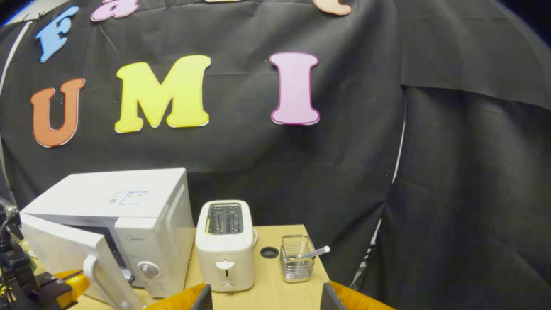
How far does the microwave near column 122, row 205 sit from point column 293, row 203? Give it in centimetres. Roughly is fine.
~64 centimetres
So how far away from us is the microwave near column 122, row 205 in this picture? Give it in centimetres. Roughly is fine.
~38 centimetres
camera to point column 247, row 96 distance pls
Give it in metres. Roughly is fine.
~0.78 metres
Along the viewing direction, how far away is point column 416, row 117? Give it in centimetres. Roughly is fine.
~74 centimetres
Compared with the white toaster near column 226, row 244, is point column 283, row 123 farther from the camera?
yes
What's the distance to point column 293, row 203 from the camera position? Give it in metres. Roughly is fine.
~0.88 metres
